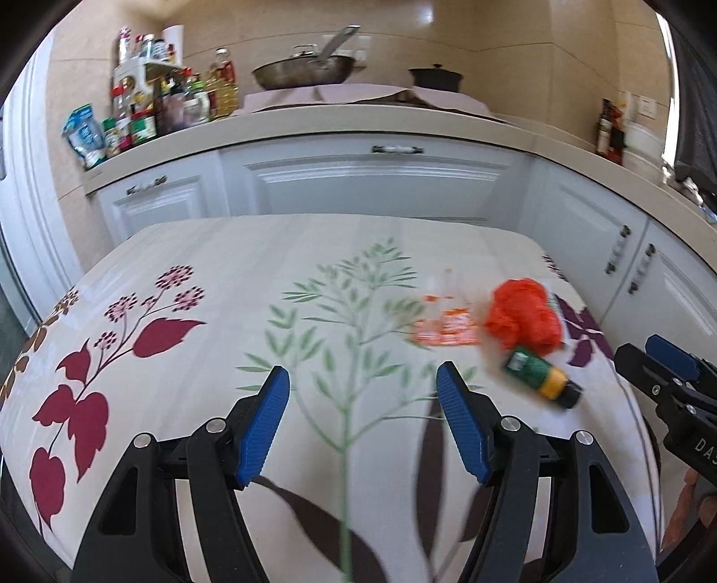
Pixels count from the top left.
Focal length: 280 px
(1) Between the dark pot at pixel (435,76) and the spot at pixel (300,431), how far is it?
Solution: 97cm
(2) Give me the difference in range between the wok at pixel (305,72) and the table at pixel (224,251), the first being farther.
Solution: 20cm
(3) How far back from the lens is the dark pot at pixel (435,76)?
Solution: 64cm
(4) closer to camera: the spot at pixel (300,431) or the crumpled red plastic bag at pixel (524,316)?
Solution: the spot at pixel (300,431)
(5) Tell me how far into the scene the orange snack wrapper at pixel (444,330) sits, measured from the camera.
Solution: 22cm
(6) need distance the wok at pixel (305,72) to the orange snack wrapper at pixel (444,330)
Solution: 75cm
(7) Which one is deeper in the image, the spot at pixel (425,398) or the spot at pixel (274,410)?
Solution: the spot at pixel (425,398)
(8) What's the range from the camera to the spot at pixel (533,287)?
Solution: 20cm
